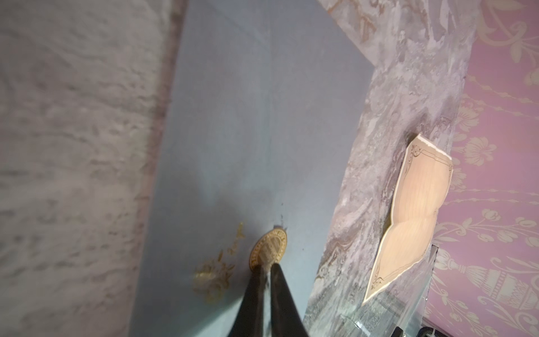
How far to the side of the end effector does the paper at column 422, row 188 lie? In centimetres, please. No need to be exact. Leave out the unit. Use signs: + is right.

+20

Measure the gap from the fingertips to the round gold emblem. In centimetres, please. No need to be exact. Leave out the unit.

1

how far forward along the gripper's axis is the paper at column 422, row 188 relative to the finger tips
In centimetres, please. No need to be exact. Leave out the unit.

14

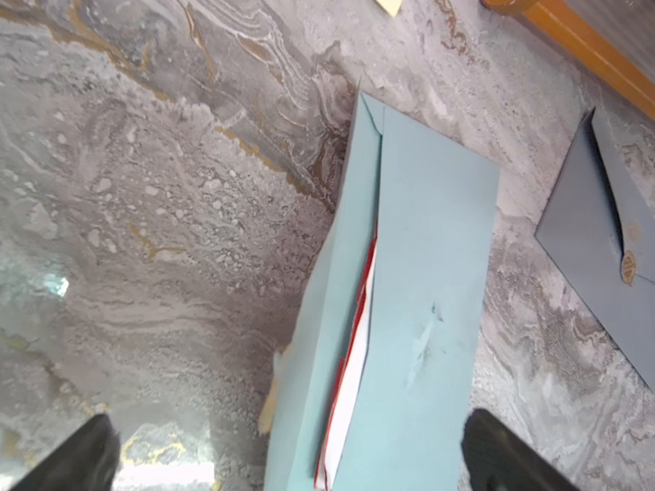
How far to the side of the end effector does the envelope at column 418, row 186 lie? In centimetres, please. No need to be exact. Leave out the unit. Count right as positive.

+7

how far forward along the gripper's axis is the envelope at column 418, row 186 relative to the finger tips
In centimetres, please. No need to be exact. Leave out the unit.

11

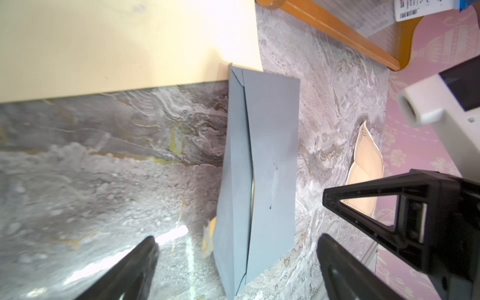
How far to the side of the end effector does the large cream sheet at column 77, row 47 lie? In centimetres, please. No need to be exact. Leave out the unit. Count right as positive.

-9

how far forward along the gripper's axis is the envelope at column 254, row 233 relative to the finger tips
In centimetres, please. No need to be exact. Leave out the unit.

7

